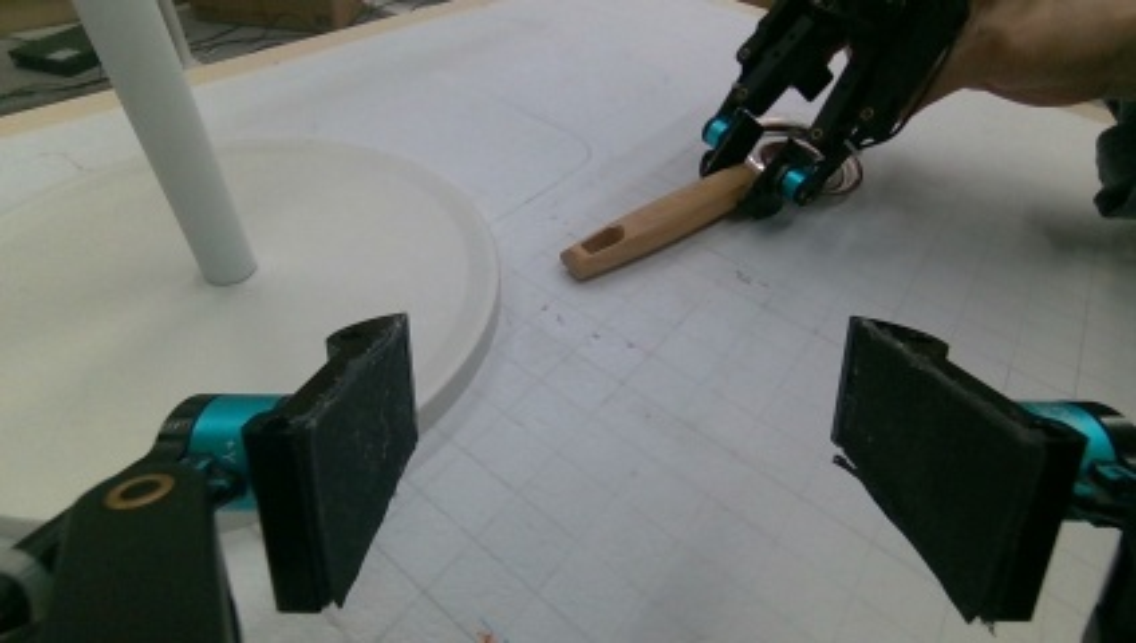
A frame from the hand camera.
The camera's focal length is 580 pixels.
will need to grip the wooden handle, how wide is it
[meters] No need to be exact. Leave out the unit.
0.02
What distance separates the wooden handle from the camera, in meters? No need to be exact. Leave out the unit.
0.27
